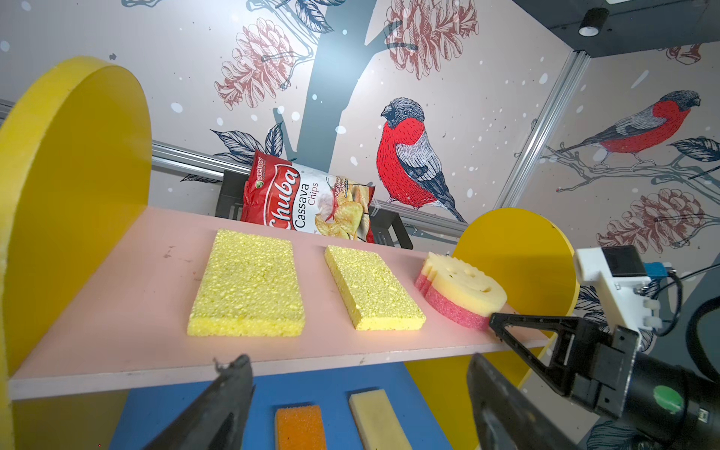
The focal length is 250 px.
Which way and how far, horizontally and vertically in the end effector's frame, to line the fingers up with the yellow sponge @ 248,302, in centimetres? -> left 7.9 cm, then down 4.7 cm
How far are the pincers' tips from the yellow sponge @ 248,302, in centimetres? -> 12.3 cm
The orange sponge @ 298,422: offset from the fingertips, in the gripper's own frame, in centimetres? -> left 8.6 cm, then down 33.1 cm, then forward 14.8 cm
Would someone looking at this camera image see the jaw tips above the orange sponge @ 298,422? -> yes
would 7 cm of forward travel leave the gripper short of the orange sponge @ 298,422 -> yes
